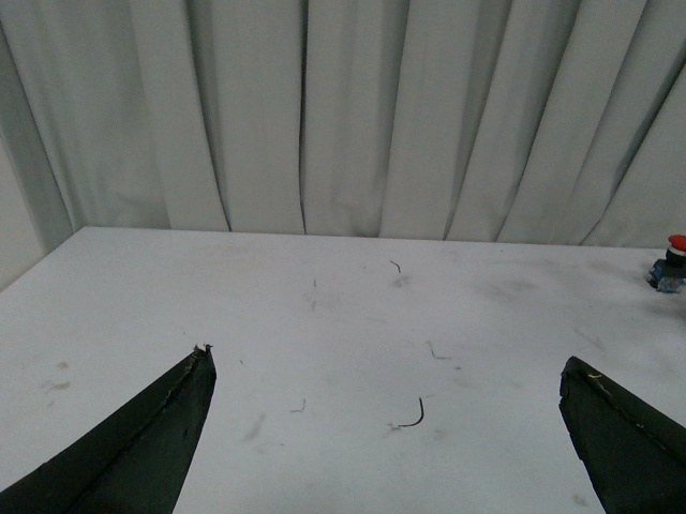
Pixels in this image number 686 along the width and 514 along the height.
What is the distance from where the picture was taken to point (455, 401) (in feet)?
1.37

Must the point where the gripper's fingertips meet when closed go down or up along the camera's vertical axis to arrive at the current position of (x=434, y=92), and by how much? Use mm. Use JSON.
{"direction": "up", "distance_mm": 241}

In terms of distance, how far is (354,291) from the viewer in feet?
1.88

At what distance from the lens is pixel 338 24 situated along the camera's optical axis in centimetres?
50.5

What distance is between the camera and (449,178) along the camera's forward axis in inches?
24.50

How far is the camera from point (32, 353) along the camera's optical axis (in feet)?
1.49

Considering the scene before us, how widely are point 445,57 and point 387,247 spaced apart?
281mm

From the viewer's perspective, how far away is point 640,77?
534 mm

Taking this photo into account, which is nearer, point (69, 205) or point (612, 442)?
point (612, 442)

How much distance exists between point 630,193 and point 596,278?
140 millimetres

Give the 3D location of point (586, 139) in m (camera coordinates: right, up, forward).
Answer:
(0.327, 0.166, 0.570)

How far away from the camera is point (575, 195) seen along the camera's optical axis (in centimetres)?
63.5

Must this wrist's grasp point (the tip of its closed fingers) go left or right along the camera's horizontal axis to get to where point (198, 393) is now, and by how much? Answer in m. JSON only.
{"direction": "left", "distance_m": 0.040}

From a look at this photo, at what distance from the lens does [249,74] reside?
21.37 inches

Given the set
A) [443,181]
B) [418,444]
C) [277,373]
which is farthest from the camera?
[443,181]

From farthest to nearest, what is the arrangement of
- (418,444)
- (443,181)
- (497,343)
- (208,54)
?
(443,181), (208,54), (497,343), (418,444)

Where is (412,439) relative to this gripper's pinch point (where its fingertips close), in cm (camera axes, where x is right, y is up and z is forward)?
(5.2, -13.5, 27.6)

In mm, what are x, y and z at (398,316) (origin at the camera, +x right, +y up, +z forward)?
(68, -66, 532)

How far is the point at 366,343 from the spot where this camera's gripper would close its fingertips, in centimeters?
39.2

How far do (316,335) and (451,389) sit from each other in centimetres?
16.0

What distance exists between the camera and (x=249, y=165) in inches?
24.40

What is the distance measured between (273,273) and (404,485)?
0.34m

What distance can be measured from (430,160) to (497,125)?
0.325 feet

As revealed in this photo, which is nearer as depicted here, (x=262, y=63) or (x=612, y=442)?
(x=612, y=442)

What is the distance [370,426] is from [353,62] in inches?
16.74

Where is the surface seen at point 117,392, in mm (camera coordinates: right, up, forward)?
(-219, -125, 412)

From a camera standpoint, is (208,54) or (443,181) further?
(443,181)
